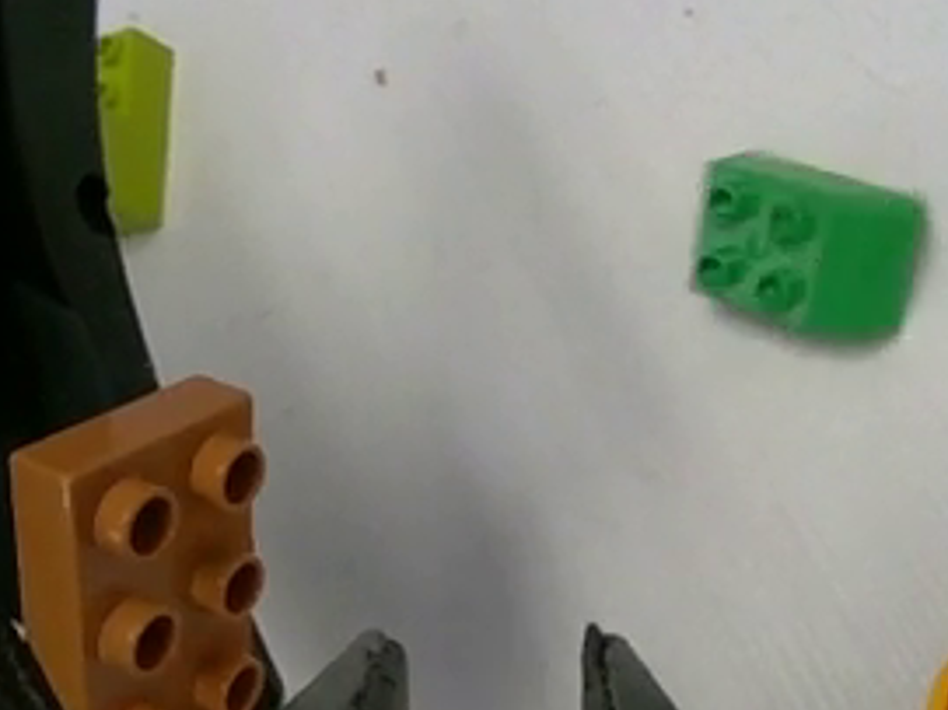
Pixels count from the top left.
If a pointer landed on the green brick at (809, 250) when it was meant for the orange-brown brick at (134, 508), which direction would correct it, right or left?
[a] right
[b] left
Answer:
[b]
From the camera's view, to catch the green brick at (809, 250) before it topples sideways into the orange-brown brick at (134, 508), put the support on its right or left side?
[a] left
[b] right
Answer:
[a]
With only the camera's flash lighting them and equally reflective surfaces, which should I tell someone will look dimmer, the orange-brown brick at (134, 508) or the green brick at (809, 250)?
[a] the orange-brown brick
[b] the green brick
Answer:
[b]
Suppose a leash fixed at the camera lets a toy go as far as the orange-brown brick at (134, 508) at most. Could the toy get to the green brick at (809, 250)?
[a] yes
[b] no
Answer:
[b]
